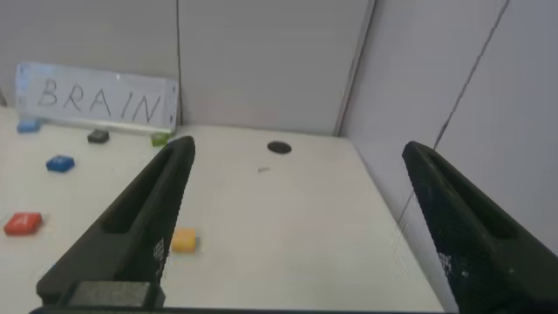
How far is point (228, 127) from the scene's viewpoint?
2.403 ft

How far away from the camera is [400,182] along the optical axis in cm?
54.5

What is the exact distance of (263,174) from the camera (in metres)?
0.584

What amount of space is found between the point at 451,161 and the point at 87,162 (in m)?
0.634

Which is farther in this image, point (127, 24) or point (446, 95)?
point (127, 24)

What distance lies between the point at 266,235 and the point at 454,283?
37.5 centimetres

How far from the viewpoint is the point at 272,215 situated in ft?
1.603

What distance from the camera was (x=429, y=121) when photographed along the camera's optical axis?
474 mm

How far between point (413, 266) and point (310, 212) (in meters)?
0.182

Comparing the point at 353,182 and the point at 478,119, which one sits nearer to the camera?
the point at 478,119

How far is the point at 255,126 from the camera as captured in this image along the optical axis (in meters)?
0.741

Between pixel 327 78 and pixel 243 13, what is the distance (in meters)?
0.242

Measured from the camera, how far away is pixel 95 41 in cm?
60.0

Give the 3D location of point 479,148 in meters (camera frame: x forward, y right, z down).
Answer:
(0.380, 0.274, -0.016)

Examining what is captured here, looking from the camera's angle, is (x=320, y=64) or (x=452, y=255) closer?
(x=452, y=255)

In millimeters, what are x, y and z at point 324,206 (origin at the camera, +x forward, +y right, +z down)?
(525, 89, 85)

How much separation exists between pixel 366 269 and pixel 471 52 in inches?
13.57

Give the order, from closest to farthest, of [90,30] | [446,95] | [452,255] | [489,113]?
[452,255] < [489,113] < [446,95] < [90,30]

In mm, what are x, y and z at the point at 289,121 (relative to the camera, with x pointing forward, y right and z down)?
(740, 31, -101)

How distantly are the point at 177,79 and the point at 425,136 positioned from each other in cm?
53.7

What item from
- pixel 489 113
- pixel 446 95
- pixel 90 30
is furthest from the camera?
pixel 90 30

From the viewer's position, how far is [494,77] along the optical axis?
1.181 feet

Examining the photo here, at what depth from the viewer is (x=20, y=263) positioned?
0.351 metres
